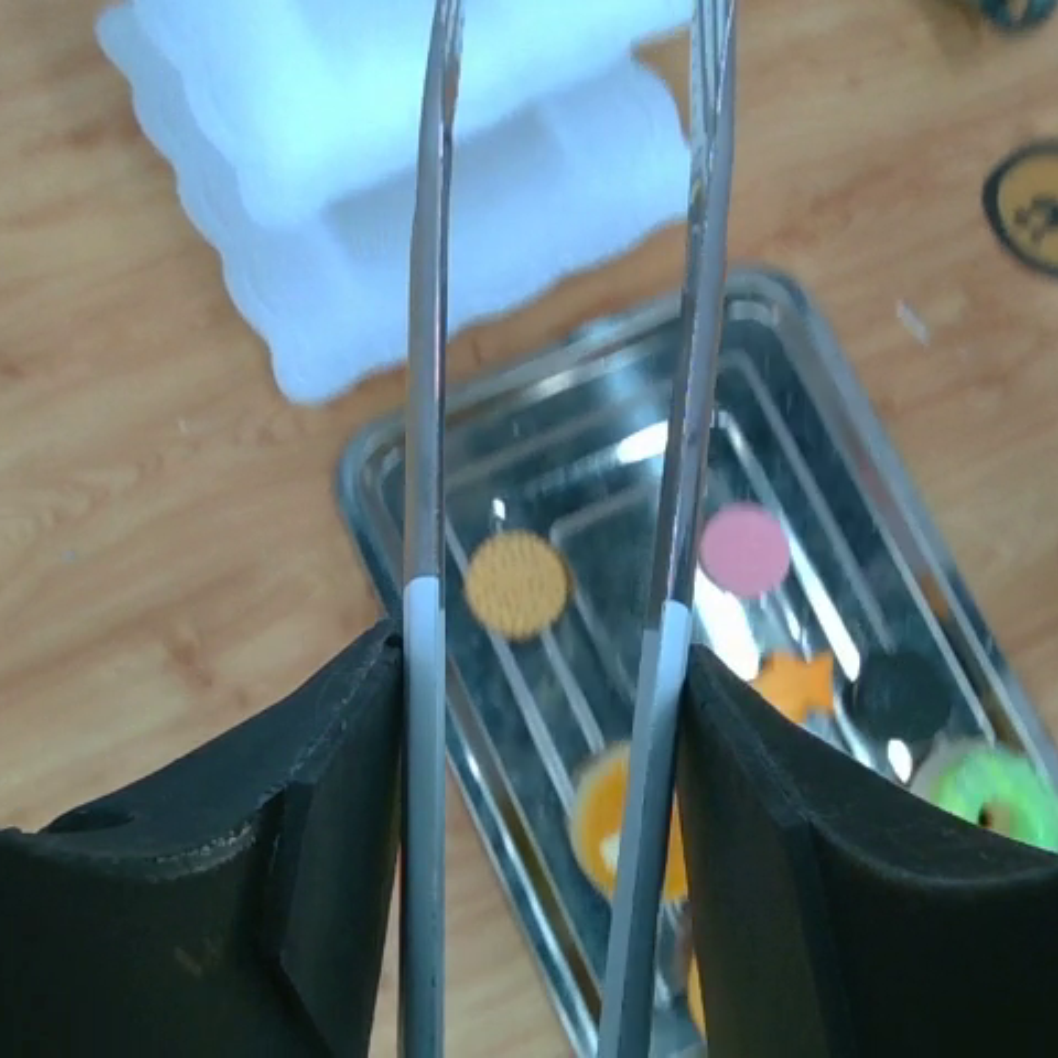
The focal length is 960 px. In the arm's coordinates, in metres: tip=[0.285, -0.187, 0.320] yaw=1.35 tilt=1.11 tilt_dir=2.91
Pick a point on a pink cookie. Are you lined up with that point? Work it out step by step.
Pink cookie: at (743, 538)
Spot straight below the gripper: (537, 730)
Gap right in the image ≈ 0.098 m
Gap up in the image ≈ 0.093 m
Image right, in the arm's axes = (cos(yaw), sin(yaw)) = (cos(1.35), sin(1.35)) = (0.219, 0.976)
Image up, in the arm's axes = (-sin(yaw), cos(yaw)) = (-0.976, 0.219)
Move = gap right × image right + gap up × image up = 0.098 × (0.219, 0.976) + 0.093 × (-0.976, 0.219) = (-0.069, 0.116) m
Goal = tip + move = (0.285, -0.187) + (-0.069, 0.116) = (0.216, -0.071) m
Length of the move = √((-0.069)² + 0.116²) = 0.135 m
Lined up (within 0.02 m)? 0.135 ≥ 0.02, so no
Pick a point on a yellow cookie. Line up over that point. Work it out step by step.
Yellow cookie: at (516, 585)
Spot straight below the gripper: (537, 730)
Gap right in the image ≈ -0.011 m
Gap up in the image ≈ 0.067 m
Image right, in the arm's axes = (cos(yaw), sin(yaw)) = (cos(1.35), sin(1.35)) = (0.219, 0.976)
Image up, in the arm's axes = (-sin(yaw), cos(yaw)) = (-0.976, 0.219)
Move = gap right × image right + gap up × image up = -0.011 × (0.219, 0.976) + 0.067 × (-0.976, 0.219) = (-0.068, 0.004) m
Goal = tip + move = (0.285, -0.187) + (-0.068, 0.004) = (0.217, -0.183) m
Length of the move = √((-0.068)² + 0.004²) = 0.068 m
Already lined up (within 0.02 m)? 0.068 ≥ 0.02, so no
